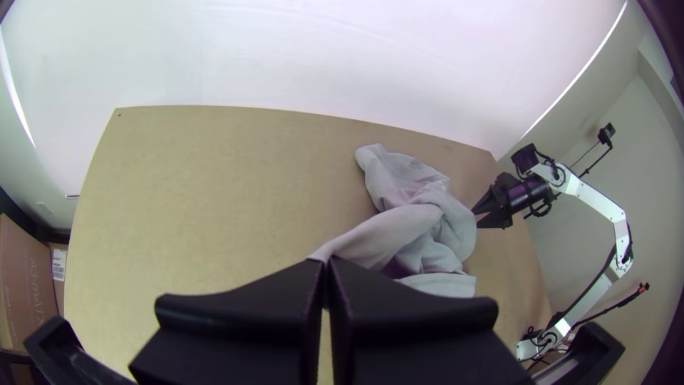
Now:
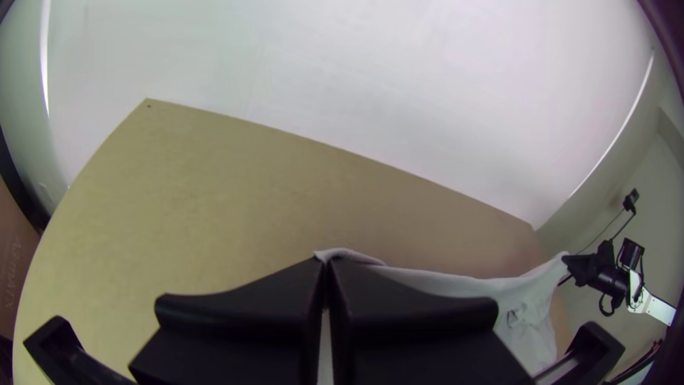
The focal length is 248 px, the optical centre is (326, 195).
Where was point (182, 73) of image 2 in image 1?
[139, 81]
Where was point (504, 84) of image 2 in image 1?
[430, 29]
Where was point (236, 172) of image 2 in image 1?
[195, 151]
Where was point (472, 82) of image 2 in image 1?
[393, 32]
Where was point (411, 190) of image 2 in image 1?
[347, 134]
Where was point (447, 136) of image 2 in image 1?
[378, 82]
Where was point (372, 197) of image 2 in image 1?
[308, 147]
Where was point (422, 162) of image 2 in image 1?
[359, 108]
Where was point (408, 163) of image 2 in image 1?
[346, 110]
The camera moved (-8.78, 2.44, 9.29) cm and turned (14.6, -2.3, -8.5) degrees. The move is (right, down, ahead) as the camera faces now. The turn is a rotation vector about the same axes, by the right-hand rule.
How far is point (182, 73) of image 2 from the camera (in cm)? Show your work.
In image 1: (139, 81)
Lens distortion: too large to triangulate
Depth ≈ 33.6 cm
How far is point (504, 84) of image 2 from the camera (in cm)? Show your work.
In image 1: (430, 29)
Lens distortion: too large to triangulate
Depth ≈ 37.9 cm
